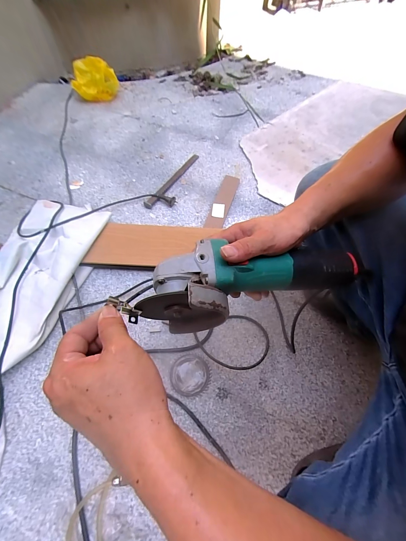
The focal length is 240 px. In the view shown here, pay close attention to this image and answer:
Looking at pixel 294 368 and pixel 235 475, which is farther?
pixel 294 368

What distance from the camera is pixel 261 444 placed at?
0.54 metres

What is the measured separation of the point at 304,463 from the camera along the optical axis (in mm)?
515

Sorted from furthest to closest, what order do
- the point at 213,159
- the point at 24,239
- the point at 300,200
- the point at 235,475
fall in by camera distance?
1. the point at 213,159
2. the point at 24,239
3. the point at 300,200
4. the point at 235,475

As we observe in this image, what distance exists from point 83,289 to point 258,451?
61.2 cm

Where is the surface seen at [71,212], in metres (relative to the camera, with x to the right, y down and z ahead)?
(-0.436, -0.194, 0.803)

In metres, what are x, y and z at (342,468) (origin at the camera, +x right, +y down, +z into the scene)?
(0.162, 0.230, 0.281)

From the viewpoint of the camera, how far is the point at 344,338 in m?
0.66

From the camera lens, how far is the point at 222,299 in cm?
24.9

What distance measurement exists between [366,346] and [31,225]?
108.0 cm

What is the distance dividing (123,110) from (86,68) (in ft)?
0.80

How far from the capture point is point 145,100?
123.7cm

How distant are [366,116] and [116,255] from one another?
140.5 centimetres

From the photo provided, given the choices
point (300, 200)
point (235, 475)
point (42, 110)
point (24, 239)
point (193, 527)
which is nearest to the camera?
point (193, 527)

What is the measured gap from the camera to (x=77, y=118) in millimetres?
1174

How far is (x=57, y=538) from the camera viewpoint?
0.47 meters

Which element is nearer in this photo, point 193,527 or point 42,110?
point 193,527

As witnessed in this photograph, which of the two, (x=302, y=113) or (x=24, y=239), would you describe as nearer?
(x=24, y=239)

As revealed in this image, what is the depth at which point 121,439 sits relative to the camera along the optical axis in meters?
0.16

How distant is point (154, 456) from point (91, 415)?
0.167 ft

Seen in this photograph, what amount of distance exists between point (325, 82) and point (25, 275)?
5.932 feet

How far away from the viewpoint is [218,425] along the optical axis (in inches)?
21.78

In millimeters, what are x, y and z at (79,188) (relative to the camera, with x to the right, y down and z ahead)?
(-470, -314, 922)
